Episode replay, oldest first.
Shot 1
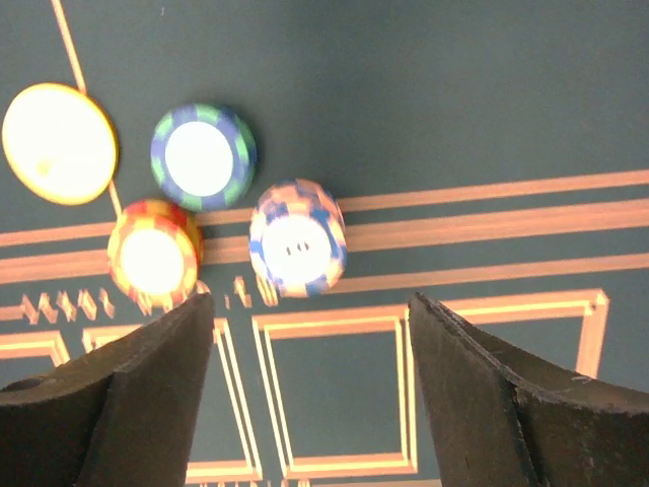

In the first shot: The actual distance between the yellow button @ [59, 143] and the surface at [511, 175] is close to 19.3 centimetres.
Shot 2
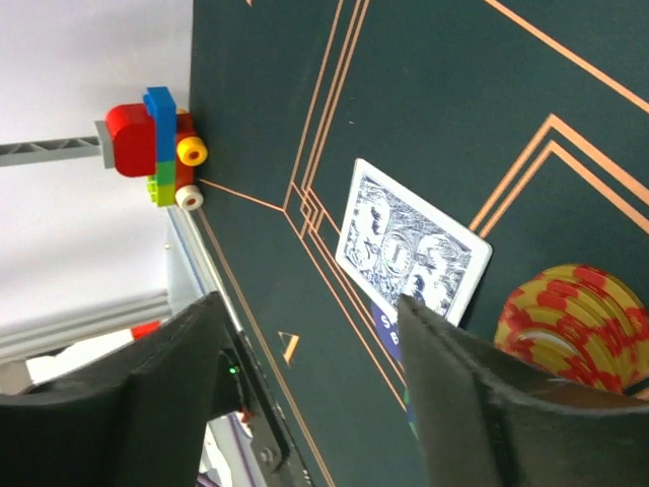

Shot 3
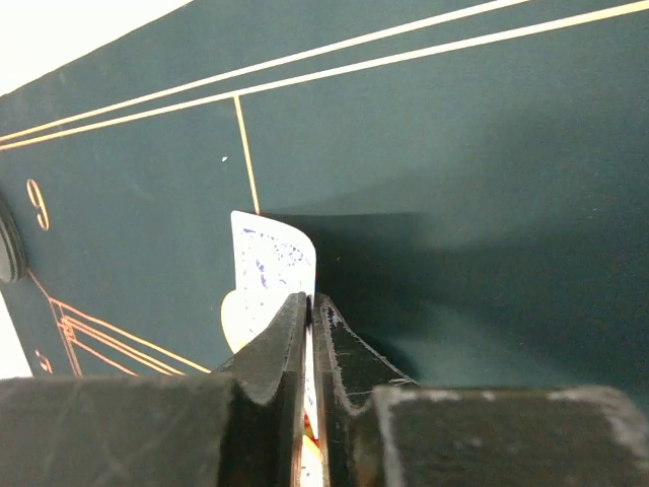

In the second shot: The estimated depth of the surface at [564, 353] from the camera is 12.8 centimetres.
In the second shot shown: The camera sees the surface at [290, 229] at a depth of 31.2 centimetres.
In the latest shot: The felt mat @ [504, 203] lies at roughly 12.0 centimetres from the camera.
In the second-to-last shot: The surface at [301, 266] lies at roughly 31.0 centimetres from the camera.
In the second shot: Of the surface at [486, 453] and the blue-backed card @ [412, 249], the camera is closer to the surface at [486, 453].
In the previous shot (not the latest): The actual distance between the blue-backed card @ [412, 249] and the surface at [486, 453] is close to 13.1 centimetres.
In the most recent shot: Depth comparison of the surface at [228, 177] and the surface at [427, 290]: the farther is the surface at [228, 177].
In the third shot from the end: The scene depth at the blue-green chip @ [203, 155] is 17.5 centimetres.
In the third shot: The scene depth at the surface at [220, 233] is 21.0 centimetres.
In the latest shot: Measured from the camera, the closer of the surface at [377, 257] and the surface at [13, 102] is the surface at [377, 257].
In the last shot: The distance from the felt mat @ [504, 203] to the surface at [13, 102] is 36.7 centimetres.
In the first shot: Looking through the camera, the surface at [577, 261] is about 20.3 centimetres away.
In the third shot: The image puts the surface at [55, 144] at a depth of 30.3 centimetres.
